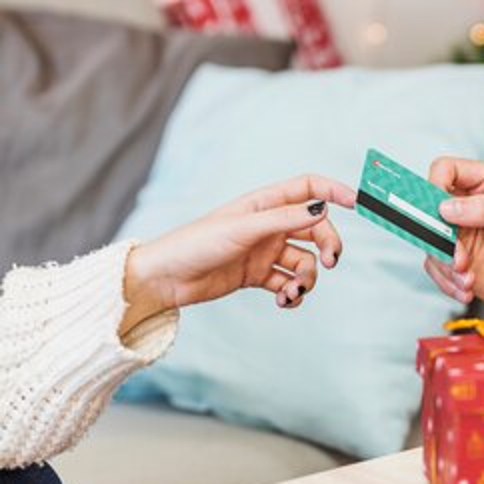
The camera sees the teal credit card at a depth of 5.0 feet.
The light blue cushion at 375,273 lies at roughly 6.8 feet from the camera.
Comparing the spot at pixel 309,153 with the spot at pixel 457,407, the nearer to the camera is the spot at pixel 457,407.
